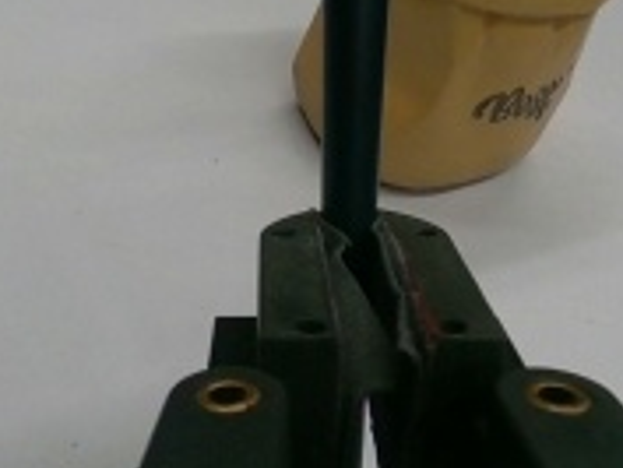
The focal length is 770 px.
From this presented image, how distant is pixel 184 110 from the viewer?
0.784 ft

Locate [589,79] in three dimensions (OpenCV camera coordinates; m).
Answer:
(0.114, -0.064, 0.321)

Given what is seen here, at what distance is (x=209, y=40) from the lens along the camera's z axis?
0.901 feet

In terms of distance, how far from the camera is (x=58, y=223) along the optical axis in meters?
0.189

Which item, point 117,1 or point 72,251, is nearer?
point 72,251

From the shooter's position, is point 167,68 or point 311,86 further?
point 167,68

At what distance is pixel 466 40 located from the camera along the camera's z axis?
7.82 inches

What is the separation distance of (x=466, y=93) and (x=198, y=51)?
104mm

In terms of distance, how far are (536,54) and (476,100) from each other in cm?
2.0

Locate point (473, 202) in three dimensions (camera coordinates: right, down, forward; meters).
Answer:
(0.049, -0.010, 0.238)

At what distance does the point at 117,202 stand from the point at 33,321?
4.6 centimetres

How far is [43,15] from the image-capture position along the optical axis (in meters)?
0.261

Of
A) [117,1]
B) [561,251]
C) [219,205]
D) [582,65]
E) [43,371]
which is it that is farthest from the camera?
[582,65]

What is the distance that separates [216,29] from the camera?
0.281 m

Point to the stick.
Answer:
(357, 33)

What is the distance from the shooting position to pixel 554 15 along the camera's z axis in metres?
0.202

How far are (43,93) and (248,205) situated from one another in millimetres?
74

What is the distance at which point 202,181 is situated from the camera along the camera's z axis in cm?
21.5

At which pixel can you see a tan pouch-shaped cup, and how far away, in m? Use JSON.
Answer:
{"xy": [476, 68], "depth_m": 0.204}
